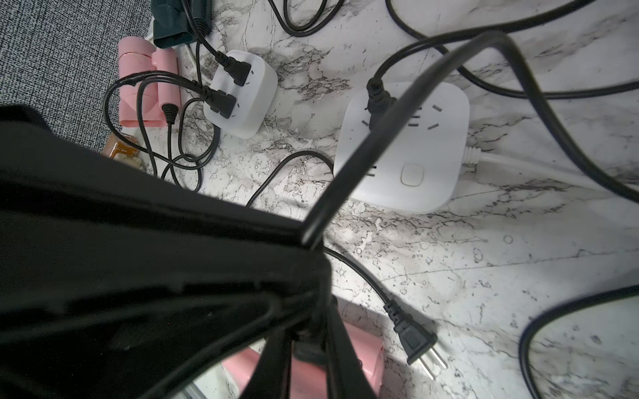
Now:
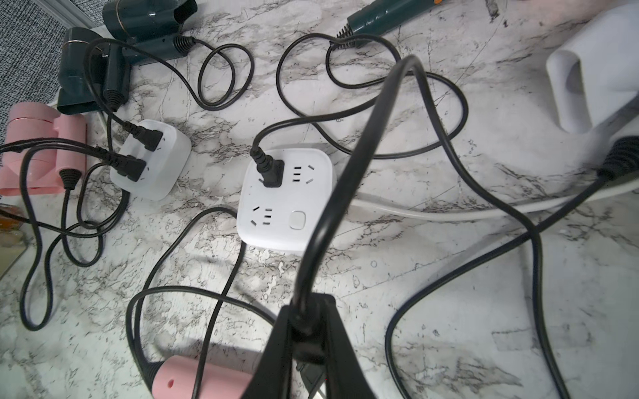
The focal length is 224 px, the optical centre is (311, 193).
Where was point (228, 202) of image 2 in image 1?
[318, 146]
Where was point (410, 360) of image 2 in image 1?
[545, 358]
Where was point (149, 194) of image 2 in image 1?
[239, 132]
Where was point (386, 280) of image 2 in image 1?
[525, 262]
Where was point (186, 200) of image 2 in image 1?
[274, 141]
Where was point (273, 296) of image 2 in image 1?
[367, 251]
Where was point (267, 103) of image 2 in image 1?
[369, 22]
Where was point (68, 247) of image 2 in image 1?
[175, 175]
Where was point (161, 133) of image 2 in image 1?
[249, 65]
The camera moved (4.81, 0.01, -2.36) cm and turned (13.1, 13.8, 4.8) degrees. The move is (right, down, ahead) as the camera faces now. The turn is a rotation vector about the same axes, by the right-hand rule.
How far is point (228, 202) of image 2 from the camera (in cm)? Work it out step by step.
In image 1: (318, 146)
Lens distortion: small
Without the rotation = (318, 146) rotated by (-13.1, -13.8, -4.8) degrees = (262, 199)
Disparity in x = 262 - 228 = 34 px
Pixels from centre = 262 - 311 = -49 px
Depth = (focal length * move right - pixels from centre * move ahead) / disparity = (224 * 4.81 - (-49) * (-2.36)) / 34 = (1077.44 - 115.64) / 34 = 961.8 / 34 = 28.3 cm
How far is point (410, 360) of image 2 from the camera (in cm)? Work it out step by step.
In image 1: (545, 358)
Lens distortion: small, but non-square pixels can throw off triangulation
Estimated depth ~ 17.9 cm
